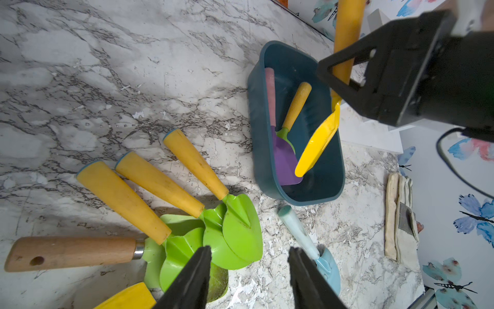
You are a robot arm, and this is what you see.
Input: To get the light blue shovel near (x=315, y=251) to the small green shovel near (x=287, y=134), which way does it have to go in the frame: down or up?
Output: Up.
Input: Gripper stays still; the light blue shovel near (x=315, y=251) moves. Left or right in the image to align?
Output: Left.
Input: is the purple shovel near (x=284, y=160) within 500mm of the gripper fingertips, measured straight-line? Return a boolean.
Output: True
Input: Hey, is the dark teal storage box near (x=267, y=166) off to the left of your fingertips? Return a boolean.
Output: False
